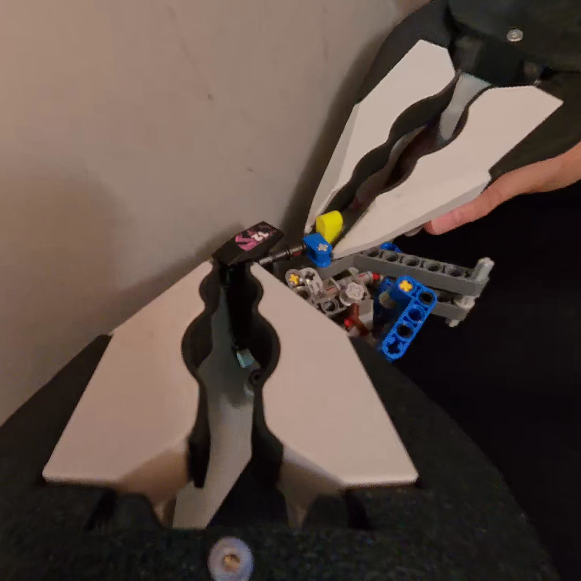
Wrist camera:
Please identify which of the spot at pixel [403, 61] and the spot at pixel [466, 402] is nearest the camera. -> the spot at pixel [403, 61]
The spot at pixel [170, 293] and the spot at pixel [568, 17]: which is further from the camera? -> the spot at pixel [568, 17]
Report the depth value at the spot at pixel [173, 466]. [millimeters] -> 64 mm
